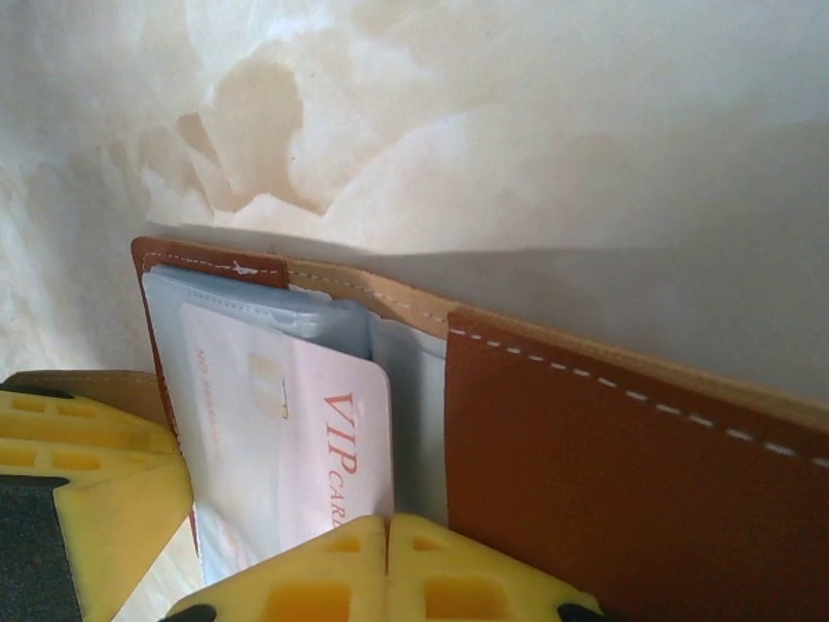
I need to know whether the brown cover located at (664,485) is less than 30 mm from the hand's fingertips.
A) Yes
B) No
B
